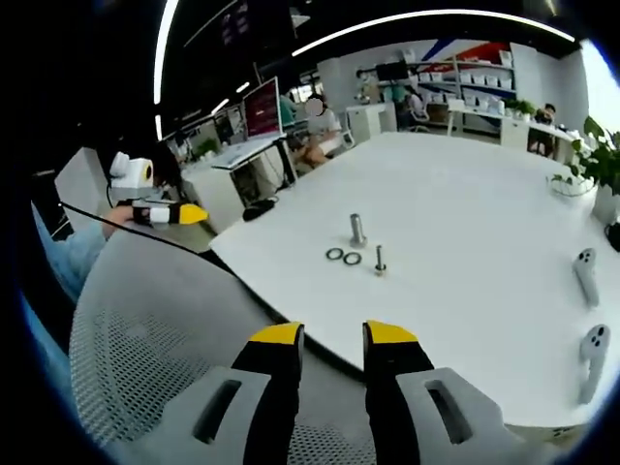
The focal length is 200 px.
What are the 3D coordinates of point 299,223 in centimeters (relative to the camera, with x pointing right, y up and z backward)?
(-6.5, 2.5, -52.4)

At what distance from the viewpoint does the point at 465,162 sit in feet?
1.993

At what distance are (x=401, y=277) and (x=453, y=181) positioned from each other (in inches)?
15.71

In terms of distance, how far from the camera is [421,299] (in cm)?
27.2

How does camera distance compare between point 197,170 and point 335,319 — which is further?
point 197,170

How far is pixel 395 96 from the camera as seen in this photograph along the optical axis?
3.280m

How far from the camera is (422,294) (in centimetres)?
27.8

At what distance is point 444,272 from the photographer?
0.972 feet

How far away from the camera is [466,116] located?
3.464 m

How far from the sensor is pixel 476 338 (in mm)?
193

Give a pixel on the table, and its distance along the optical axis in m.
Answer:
(484, 252), 0.297 m

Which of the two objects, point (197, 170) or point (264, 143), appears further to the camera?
point (197, 170)

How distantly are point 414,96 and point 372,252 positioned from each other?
464.7 centimetres

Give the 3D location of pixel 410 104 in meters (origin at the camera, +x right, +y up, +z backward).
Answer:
(1.825, 2.766, -3.494)

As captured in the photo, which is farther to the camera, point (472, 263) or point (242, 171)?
point (242, 171)

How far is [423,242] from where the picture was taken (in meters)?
0.364

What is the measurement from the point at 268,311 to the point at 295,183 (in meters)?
0.526

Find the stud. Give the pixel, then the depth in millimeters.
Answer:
(357,230), 383 millimeters

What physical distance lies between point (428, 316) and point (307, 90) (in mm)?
5717
